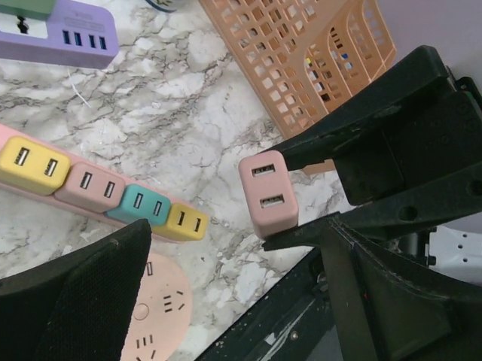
### Judging by the photo, is the purple power strip left of the gripper fingertips or right of them?
left

### Is the yellow plug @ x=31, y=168 within 27 centimeters of the gripper's fingertips by straight-line distance? Reply YES or NO.
YES.

### The purple power strip won't move. To reach it, does the yellow plug go up or down in the image?
up

